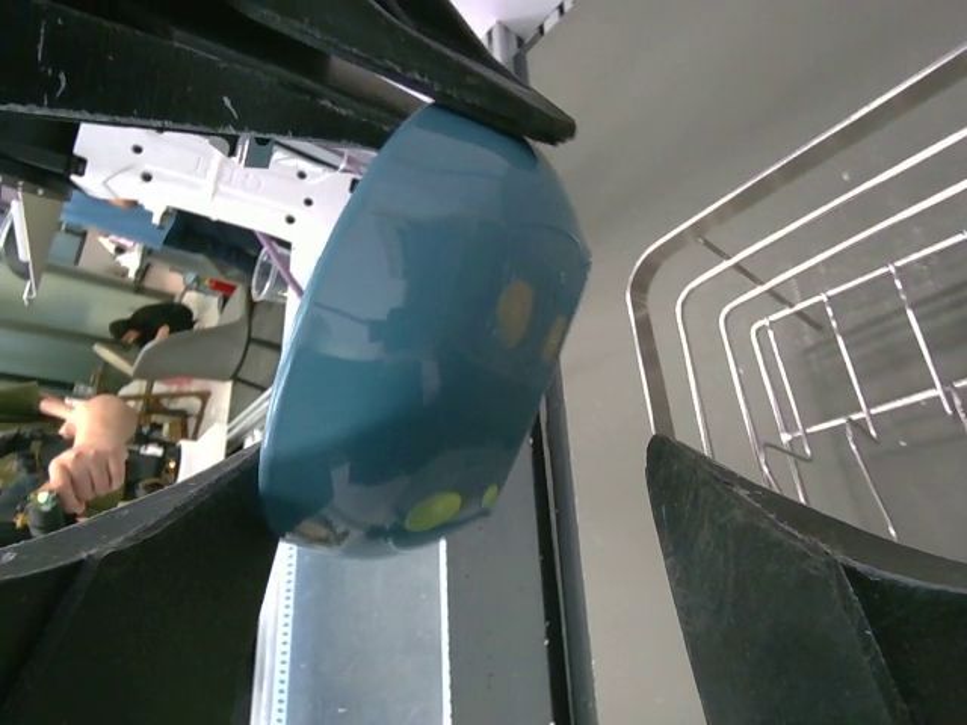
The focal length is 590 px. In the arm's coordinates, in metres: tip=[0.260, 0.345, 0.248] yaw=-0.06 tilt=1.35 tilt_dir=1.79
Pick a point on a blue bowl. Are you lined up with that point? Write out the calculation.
Blue bowl: at (444, 290)
Going straight down, the gripper lands at: (834, 513)
Error right in the picture ≈ 0.038 m (as if seen from straight overhead; perspective puts the point's pixel left of the landing spot)
Error up in the picture ≈ 0.016 m
Picture right, in the arm's axes = (cos(yaw), sin(yaw)) = (cos(-0.06), sin(-0.06)) = (0.998, -0.060)
Picture up, in the arm's axes = (-sin(yaw), cos(yaw)) = (0.060, 0.998)
Move = error right * picture right + error up * picture up = 0.038 * (0.998, -0.060) + 0.016 * (0.060, 0.998) = (0.039, 0.014) m
Goal = tip + move = (0.260, 0.345) + (0.039, 0.014) = (0.299, 0.359) m
Distance to move = sqrt(0.039^2 + 0.014^2) = 0.041 m
Lined up (within 0.02 m)? 0.041 >= 0.02, so no
